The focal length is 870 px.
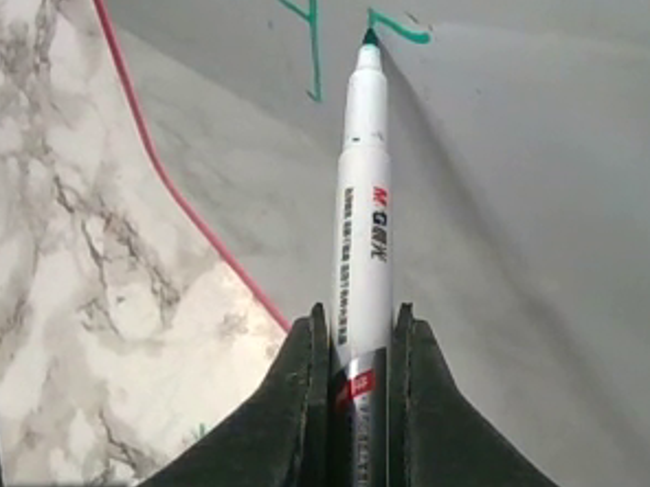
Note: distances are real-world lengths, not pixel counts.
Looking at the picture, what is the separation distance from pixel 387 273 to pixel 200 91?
186mm

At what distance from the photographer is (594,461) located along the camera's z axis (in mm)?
209

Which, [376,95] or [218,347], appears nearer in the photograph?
[376,95]

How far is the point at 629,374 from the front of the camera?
0.174 meters

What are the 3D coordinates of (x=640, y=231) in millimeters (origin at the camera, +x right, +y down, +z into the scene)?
(55, -2, 146)

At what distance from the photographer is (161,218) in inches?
19.00

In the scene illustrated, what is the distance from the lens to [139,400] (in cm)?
44.3

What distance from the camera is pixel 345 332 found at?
13.0cm

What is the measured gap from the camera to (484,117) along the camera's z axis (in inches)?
6.60

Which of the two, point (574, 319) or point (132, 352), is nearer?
point (574, 319)

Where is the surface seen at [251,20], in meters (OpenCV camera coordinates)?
(-0.020, -0.061, 0.237)

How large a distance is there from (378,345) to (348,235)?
0.025 m

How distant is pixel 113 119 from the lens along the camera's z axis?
0.525 metres

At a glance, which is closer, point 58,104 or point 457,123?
point 457,123

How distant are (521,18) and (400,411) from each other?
0.076 metres

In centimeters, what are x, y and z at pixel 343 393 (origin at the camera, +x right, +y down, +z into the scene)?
(0.3, 1.9, 10.8)

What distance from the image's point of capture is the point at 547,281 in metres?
0.181

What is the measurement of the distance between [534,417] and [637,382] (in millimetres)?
55

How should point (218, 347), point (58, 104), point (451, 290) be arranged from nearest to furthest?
point (451, 290) → point (218, 347) → point (58, 104)

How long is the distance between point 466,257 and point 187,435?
25.6 centimetres

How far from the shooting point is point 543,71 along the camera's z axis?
0.476 ft

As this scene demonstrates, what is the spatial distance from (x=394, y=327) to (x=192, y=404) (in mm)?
312

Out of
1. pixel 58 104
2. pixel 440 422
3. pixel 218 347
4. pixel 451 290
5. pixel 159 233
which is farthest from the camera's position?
pixel 58 104
